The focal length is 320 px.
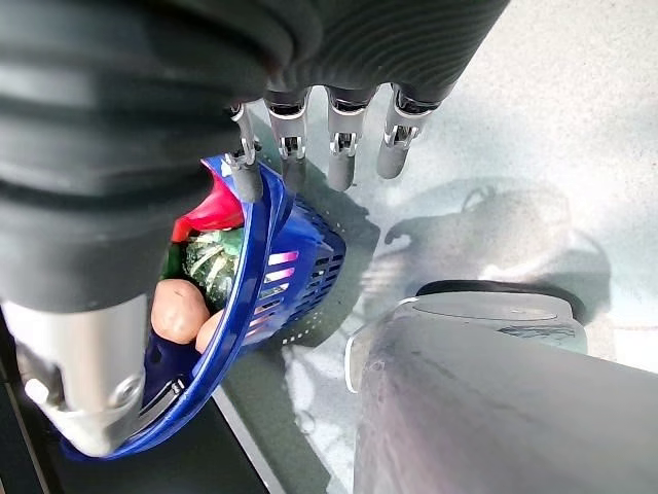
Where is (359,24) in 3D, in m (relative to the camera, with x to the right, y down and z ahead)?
(0.009, -0.047, 0.065)

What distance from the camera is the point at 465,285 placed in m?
0.516

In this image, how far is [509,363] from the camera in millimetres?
110

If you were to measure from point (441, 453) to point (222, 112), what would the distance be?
0.296 ft

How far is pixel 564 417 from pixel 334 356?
528 millimetres

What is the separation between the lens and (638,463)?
6.7cm

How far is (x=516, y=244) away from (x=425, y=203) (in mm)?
148

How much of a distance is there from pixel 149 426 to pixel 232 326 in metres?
0.136

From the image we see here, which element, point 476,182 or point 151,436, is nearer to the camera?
point 151,436

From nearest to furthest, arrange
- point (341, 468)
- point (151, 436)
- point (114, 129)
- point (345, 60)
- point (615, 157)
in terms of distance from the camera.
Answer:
1. point (114, 129)
2. point (345, 60)
3. point (151, 436)
4. point (615, 157)
5. point (341, 468)

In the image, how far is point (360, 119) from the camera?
0.501 feet

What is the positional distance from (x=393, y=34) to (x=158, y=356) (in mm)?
436

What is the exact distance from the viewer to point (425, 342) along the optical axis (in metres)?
0.131

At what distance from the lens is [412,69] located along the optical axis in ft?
0.284

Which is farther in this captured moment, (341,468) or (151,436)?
(341,468)

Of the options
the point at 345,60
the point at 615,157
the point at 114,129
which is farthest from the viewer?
the point at 615,157

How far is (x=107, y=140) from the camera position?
4.1 centimetres

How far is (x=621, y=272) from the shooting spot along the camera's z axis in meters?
0.447

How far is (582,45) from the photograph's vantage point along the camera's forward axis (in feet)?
1.556

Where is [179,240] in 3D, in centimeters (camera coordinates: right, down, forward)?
(-18.3, -3.0, 44.8)

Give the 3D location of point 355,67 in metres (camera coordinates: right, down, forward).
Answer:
(0.010, -0.048, 0.080)

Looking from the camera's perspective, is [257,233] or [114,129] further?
[257,233]

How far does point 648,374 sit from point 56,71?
165 mm
